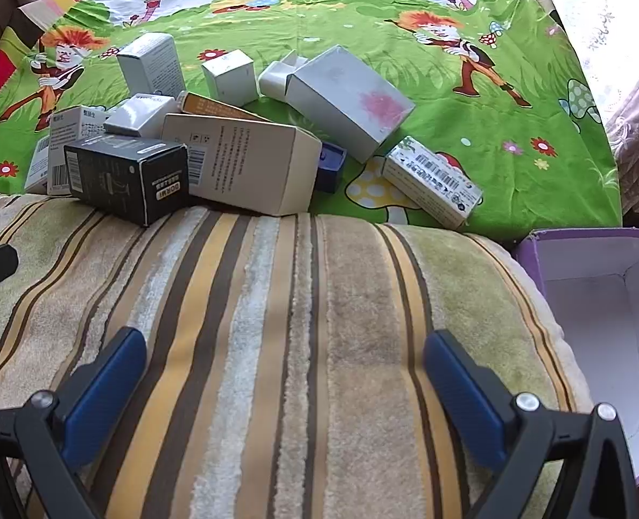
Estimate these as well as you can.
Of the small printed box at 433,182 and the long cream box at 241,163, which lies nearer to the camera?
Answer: long cream box
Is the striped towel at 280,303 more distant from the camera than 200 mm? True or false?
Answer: False
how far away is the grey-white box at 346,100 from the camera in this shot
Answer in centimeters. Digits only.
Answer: 23
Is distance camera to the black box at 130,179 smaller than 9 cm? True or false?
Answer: False
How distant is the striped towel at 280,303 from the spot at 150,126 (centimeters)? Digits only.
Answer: 16
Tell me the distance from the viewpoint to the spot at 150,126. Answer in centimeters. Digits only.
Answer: 19
